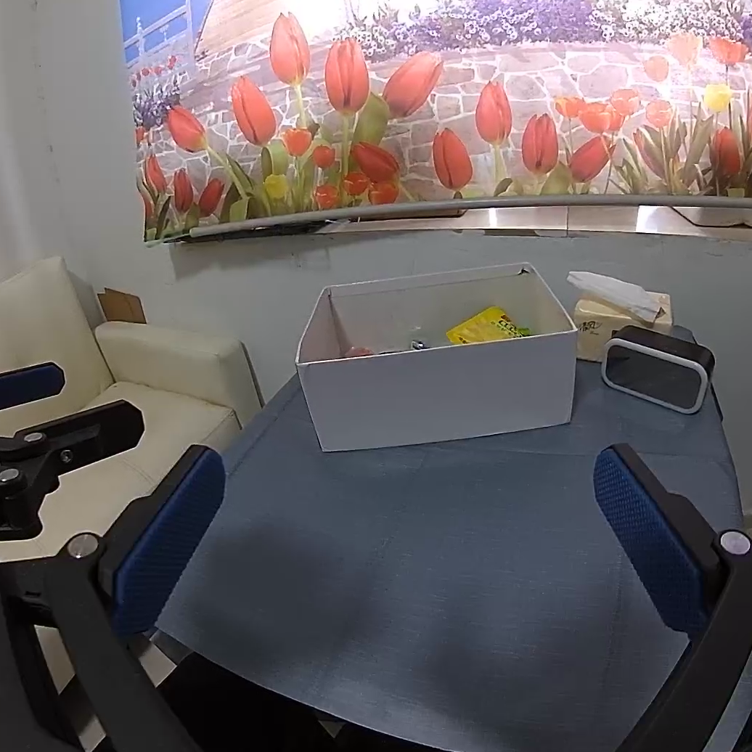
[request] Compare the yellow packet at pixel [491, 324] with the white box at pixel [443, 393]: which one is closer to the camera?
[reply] the white box
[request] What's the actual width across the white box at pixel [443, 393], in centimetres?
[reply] 27.8 centimetres
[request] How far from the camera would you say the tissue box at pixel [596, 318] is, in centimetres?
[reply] 53.4 centimetres
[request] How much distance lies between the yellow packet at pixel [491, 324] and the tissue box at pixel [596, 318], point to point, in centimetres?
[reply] 13.8 centimetres
